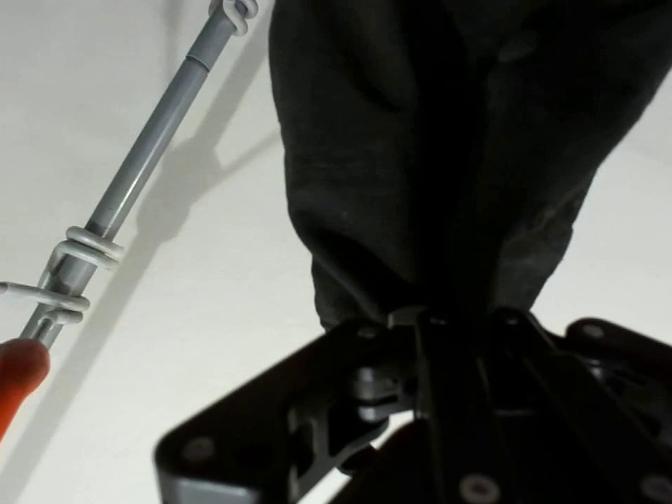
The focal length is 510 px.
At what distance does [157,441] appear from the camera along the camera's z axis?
0.625 m

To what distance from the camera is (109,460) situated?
61.5cm

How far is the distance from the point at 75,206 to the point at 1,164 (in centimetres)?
10.8

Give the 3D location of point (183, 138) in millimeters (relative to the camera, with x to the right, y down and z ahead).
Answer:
(-200, -149, 683)

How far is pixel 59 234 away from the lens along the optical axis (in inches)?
26.27

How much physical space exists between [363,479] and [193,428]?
3.1cm

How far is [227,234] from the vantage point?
2.182ft

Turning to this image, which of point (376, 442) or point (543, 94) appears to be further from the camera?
point (543, 94)

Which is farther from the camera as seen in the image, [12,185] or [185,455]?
[12,185]

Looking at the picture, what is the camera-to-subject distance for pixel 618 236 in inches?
27.54

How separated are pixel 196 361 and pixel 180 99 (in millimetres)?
308

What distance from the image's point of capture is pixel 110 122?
69.4cm

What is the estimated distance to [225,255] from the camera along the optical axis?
660mm

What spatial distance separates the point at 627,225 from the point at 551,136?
65.7 centimetres

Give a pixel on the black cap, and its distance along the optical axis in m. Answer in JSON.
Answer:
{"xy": [437, 141], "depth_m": 0.159}

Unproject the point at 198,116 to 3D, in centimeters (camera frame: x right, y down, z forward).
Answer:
(-18.2, -18.0, 69.0)

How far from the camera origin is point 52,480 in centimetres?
60.9
